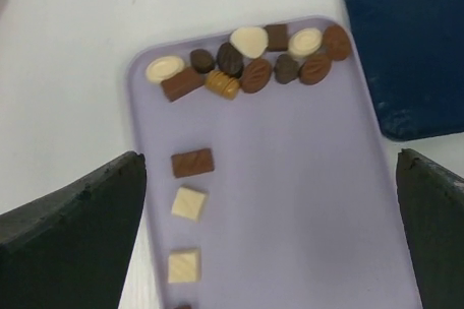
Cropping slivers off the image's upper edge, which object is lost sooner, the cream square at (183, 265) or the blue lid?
The blue lid.

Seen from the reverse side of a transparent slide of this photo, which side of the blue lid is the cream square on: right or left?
Right.

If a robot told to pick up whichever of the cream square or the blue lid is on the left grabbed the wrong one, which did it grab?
The blue lid.

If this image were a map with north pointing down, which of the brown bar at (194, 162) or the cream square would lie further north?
The cream square.

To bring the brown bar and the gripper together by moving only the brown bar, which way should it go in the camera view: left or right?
Right.

